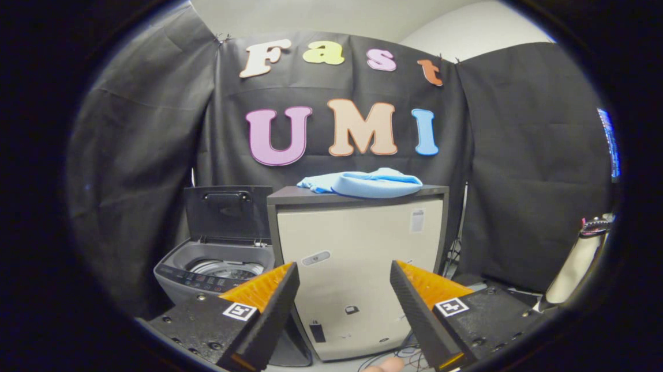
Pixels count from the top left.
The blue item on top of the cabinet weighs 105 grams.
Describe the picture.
A fisheye view past two gripper fingers shows a pale-fronted cabinet with blue cloth on top, a small washing machine beside it, and colourful letters on black curtains behind.
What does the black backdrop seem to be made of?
Fabric
depth of the small grey top-loading washing machine at x=215, y=272 relative to the light blue garment at x=365, y=182, how much more
Use metres. Number only.
0.201
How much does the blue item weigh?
105 grams
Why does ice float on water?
Ice is less dense than liquid water.
Please determine whether point x=349, y=293 is closer to the camera than point x=270, y=95. (Y/N)
Y
0.5 m: is the beige cabinet at x=356, y=260 farther than that from the camera? (Y/N)
N
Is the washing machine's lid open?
Yes, it's open.
